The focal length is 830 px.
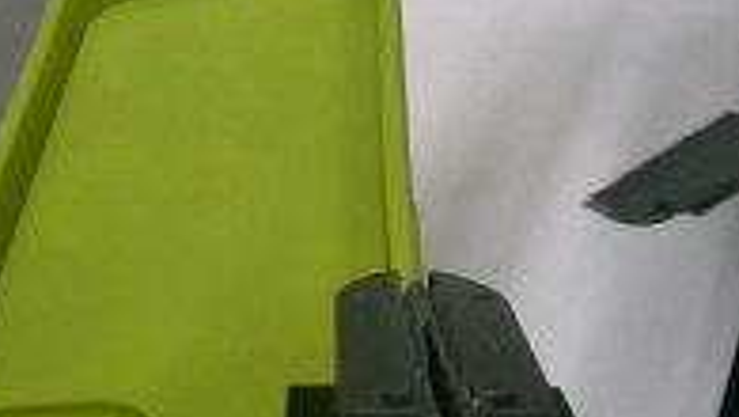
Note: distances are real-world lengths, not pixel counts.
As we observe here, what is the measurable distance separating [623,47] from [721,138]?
168 millimetres

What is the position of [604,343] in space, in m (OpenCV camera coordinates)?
(0.078, 0.045, 0.274)

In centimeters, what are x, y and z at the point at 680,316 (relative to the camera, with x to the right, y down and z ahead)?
(10.5, 3.7, 28.2)

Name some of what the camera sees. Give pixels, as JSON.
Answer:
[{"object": "case", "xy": [172, 221]}]

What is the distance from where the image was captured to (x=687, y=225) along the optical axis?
30.4 cm

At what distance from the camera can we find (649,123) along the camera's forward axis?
1.084ft

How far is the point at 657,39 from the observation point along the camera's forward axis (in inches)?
14.09

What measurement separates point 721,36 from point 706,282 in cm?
12.4

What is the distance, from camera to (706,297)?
0.287 m

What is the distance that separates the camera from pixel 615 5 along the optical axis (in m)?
0.367

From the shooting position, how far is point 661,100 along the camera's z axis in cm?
33.8

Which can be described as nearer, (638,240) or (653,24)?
(638,240)

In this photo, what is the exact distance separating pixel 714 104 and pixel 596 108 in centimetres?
4.7

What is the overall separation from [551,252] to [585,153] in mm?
48

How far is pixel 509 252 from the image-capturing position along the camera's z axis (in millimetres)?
292

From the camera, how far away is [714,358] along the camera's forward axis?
0.274 m
